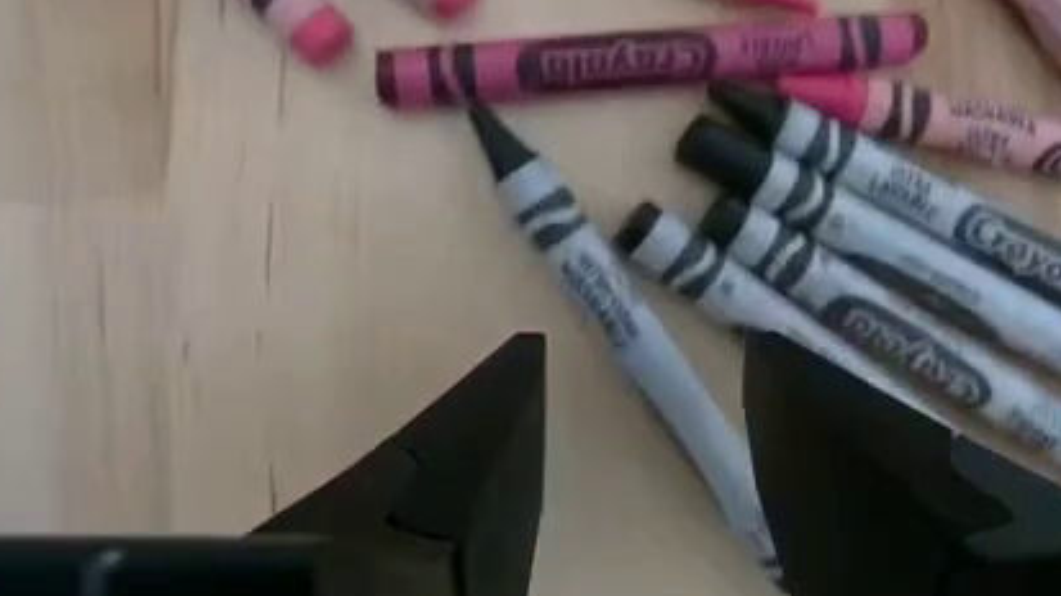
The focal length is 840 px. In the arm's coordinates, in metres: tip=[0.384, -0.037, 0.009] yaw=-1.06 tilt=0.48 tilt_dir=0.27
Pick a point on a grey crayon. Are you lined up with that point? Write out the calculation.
Grey crayon: pixel (754, 173)
Going straight down, the gripper lands at: (650, 357)
Offset right in the picture ~ 0.015 m
Offset up in the picture ~ 0.026 m
Picture right, in the arm's axes = (cos(yaw), sin(yaw)) = (cos(-1.06), sin(-1.06)) = (0.489, -0.872)
Picture up, in the arm's axes = (-sin(yaw), cos(yaw)) = (0.872, 0.489)
Move = offset right * picture right + offset up * picture up = 0.015 * (0.489, -0.872) + 0.026 * (0.872, 0.489) = (0.030, 0.000) m
New position = tip + move = (0.384, -0.037) + (0.030, 0.000) = (0.414, -0.037) m
Distance to move = sqrt(0.030**2 + 0.000**2) = 0.030 m
Lined up (within 0.02 m)? 0.030 >= 0.02, so no
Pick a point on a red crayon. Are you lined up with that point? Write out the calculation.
Red crayon: pixel (515, 70)
Going straight down, the gripper lands at: (650, 357)
Offset right in the picture ~ -0.019 m
Offset up in the picture ~ 0.040 m
Picture right, in the arm's axes = (cos(yaw), sin(yaw)) = (cos(-1.06), sin(-1.06)) = (0.489, -0.872)
Picture up, in the arm's axes = (-sin(yaw), cos(yaw)) = (0.872, 0.489)
Move = offset right * picture right + offset up * picture up = -0.019 * (0.489, -0.872) + 0.040 * (0.872, 0.489) = (0.026, 0.036) m
New position = tip + move = (0.384, -0.037) + (0.026, 0.036) = (0.410, -0.001) m
Distance to move = sqrt(0.026**2 + 0.036**2) = 0.044 m
Lined up (within 0.02 m)? 0.044 >= 0.02, so no
